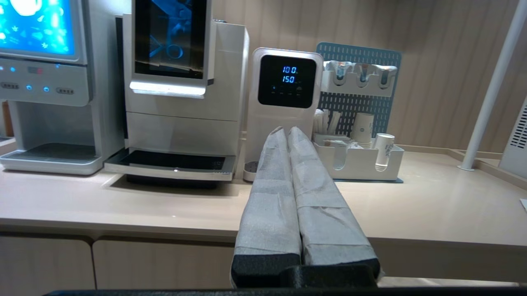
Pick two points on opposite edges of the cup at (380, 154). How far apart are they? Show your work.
True span ≈ 11.2 cm
Edges: (377, 169), (386, 133)
Apparent span = √((386 − 377)² + (169 − 133)²) = 37 px
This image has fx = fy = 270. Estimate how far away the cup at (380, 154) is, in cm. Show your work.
Depth = focal length × true span / apparent span = 270 × 11.2 / 37 = 81.7 cm
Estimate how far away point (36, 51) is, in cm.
59.4
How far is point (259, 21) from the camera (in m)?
1.040
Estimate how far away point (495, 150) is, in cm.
126.8
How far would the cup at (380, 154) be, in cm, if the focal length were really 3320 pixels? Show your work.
Depth = focal length × true span / apparent span = 3320 × 11.2 / 37 = 1005.0 cm
